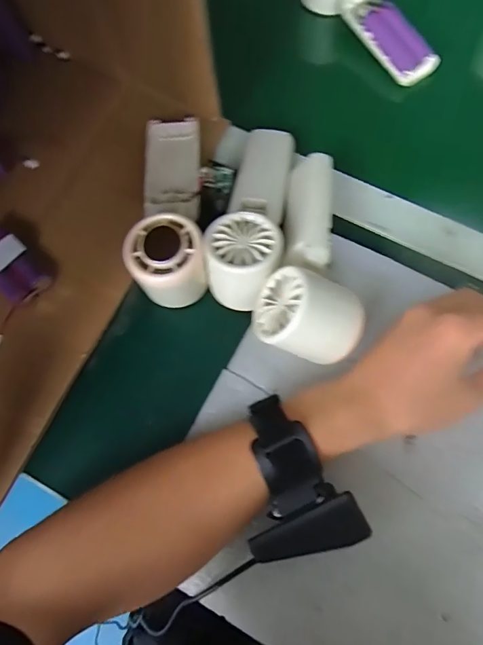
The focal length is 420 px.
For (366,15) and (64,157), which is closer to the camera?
(64,157)

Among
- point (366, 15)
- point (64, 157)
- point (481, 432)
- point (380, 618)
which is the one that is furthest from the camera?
point (366, 15)

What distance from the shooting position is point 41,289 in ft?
1.056

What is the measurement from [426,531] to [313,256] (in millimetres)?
203

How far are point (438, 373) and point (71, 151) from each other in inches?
13.27

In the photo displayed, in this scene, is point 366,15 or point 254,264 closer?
point 254,264

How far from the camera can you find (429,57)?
15.53 inches

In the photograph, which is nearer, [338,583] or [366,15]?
[338,583]

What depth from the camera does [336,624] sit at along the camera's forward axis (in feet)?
0.895

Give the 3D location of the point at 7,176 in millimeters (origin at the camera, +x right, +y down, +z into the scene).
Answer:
(-196, -122, 350)

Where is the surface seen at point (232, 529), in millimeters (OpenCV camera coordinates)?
(-6, 125, 254)

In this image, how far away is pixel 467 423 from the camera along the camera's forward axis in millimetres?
299

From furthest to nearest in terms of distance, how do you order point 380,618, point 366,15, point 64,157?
point 366,15 → point 64,157 → point 380,618

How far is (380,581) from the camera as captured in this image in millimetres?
278

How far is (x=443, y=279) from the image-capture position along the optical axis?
1.147 ft

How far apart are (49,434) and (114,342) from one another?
8.1cm

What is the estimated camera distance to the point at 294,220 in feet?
1.057

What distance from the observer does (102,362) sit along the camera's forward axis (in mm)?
322

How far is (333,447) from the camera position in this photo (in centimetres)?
25.1

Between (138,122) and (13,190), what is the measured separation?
4.78 inches

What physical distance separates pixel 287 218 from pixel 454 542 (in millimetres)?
258

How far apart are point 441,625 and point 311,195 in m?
0.304

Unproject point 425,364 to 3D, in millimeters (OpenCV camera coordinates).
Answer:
(111, 26, 252)
